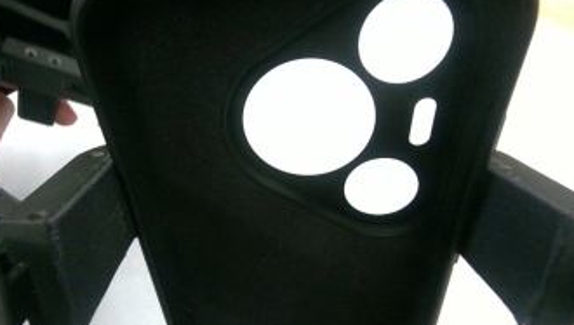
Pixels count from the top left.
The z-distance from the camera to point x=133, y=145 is 2.9 in.
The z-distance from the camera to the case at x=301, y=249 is 3.5 in.
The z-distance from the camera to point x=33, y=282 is 2.4 in.
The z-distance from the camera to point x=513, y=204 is 3.0 in.
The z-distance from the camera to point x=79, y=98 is 7.1 in.
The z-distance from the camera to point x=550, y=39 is 12.6 in.
